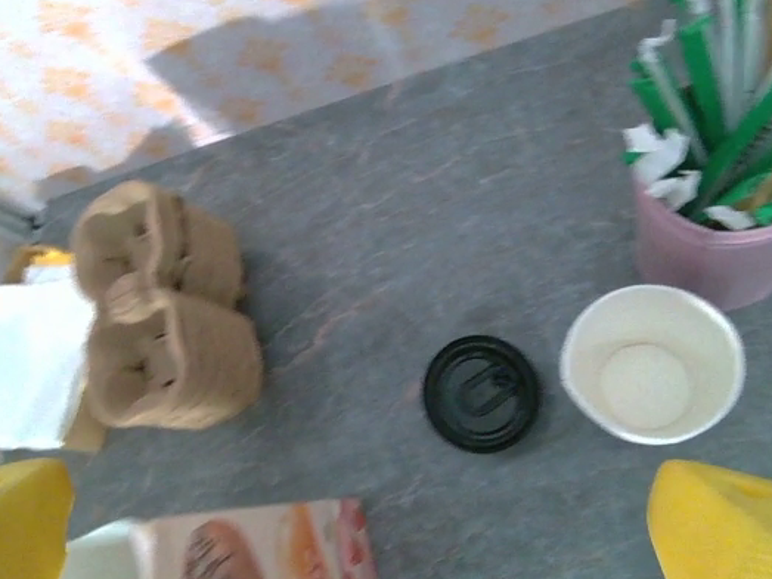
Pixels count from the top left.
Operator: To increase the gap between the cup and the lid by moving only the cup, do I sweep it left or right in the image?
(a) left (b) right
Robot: b
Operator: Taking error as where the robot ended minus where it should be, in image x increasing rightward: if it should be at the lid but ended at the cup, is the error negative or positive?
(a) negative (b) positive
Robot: b
